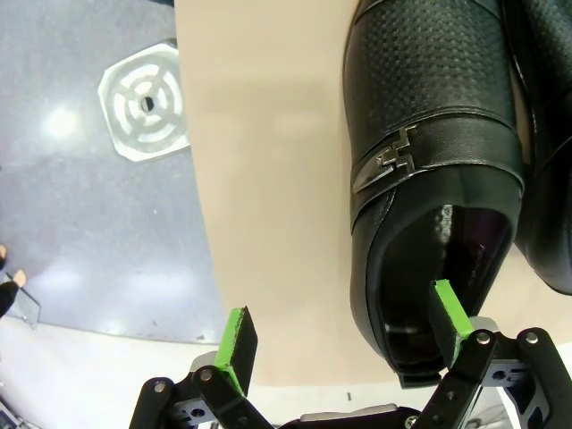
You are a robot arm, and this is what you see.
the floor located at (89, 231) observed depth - 132.9 cm
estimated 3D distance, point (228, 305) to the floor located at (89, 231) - 138.8 cm
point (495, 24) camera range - 12.3 cm
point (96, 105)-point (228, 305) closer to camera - point (228, 305)
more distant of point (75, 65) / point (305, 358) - point (75, 65)
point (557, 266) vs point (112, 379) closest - point (557, 266)
